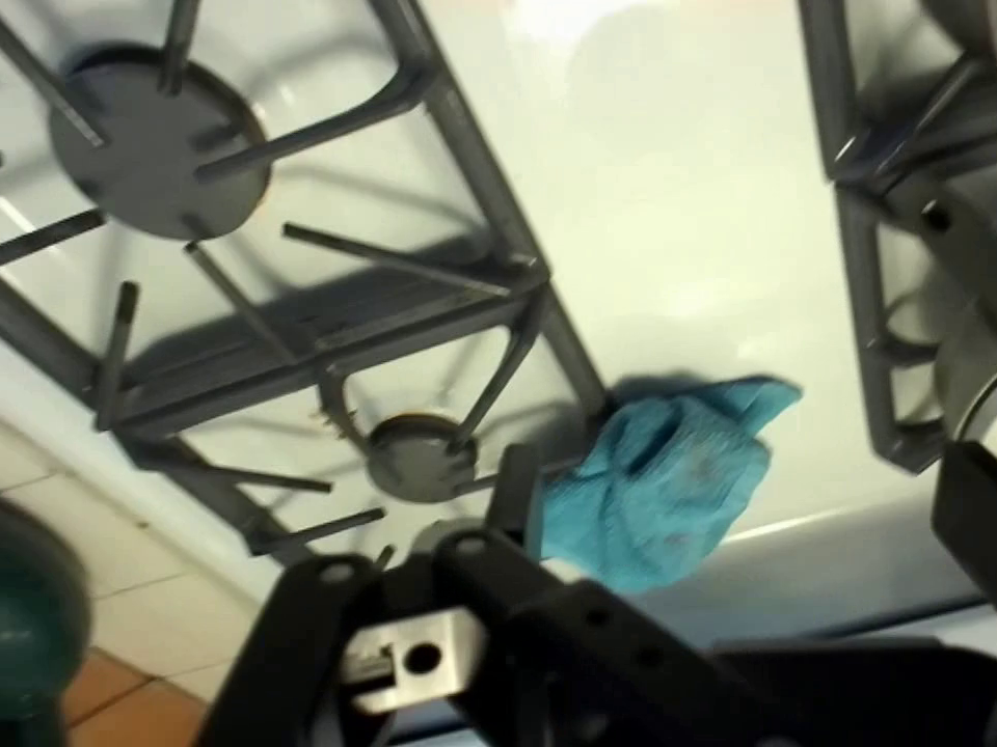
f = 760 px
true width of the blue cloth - 9.1 centimetres.
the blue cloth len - 16.2 centimetres.
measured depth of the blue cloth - 42.1 centimetres.
